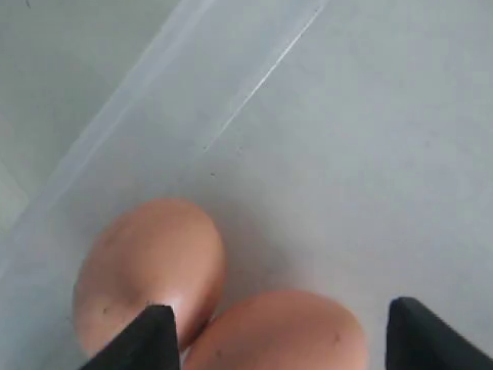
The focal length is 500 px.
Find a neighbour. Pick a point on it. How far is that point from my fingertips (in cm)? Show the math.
Where the fingertips would meet: at (281, 340), depth ≈ 12.0 cm
Neighbour: at (148, 265), depth ≈ 13.7 cm
Forward = object depth - fingertip depth = 13.7 - 12.0 = 1.7 cm
Right of the fingertips ≈ -3.6 cm
Down from the fingertips ≈ -1.6 cm
Distance = sqrt(forward^2 + right^2 + down^2) = sqrt(1.7^2 + (-3.6)^2 + (-1.6)^2) = 4.3 cm
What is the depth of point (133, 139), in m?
0.19
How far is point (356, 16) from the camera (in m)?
0.17
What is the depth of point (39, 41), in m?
0.20
